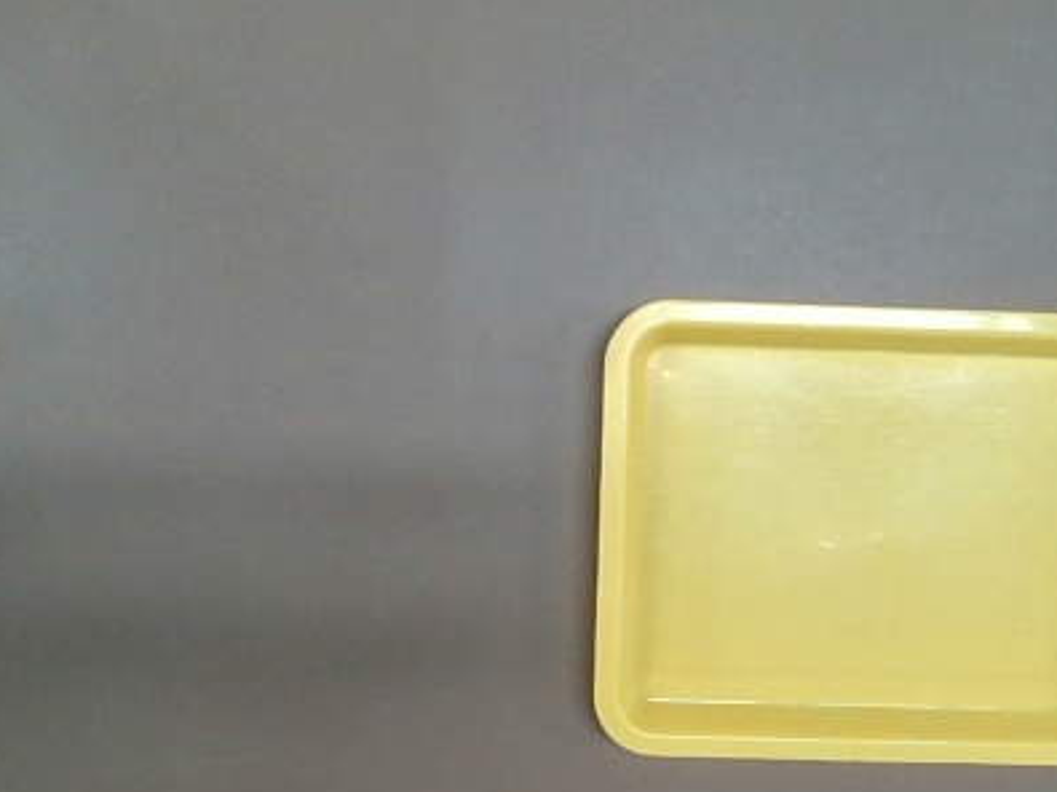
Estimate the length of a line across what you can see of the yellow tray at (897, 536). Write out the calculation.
Physical span ≈ 26.4 cm
Edges: (887, 760), (901, 308)
Span in the image = sqrt((901 - 887)^2 + (760 - 308)^2) = 452 px
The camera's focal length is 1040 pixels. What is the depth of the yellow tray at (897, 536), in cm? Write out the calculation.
Depth = focal length * physical span / span in the image = 1040 * 26.4 / 452 = 60.7 cm
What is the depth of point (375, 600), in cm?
62.5
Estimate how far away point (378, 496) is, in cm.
61.4
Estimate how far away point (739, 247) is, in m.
0.590
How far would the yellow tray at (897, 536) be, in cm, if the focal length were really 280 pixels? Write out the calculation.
Depth = focal length * physical span / span in the image = 280 * 26.4 / 452 = 16.4 cm
